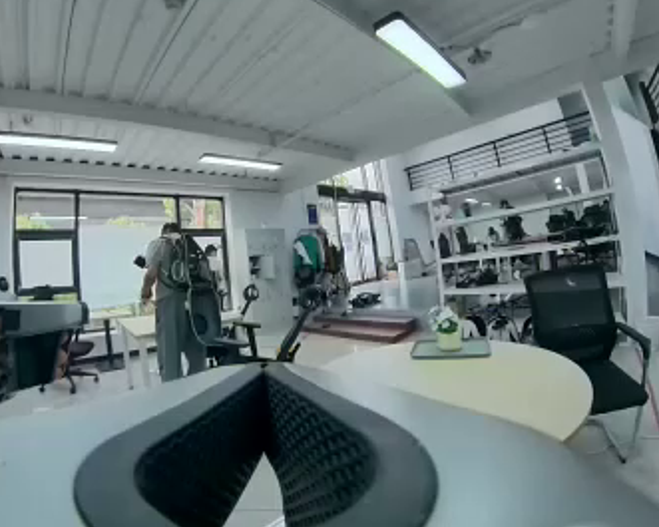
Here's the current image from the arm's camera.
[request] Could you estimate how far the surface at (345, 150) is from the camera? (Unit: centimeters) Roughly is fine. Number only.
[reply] 455
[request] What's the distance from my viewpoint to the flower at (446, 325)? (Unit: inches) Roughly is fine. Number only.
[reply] 51
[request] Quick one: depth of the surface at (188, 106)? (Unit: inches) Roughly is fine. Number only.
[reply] 98
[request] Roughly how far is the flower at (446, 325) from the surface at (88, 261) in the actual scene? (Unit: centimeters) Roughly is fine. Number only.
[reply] 463
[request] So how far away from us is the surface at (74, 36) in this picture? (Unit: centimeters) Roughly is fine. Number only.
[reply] 117
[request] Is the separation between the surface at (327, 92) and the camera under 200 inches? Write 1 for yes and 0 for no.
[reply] 1
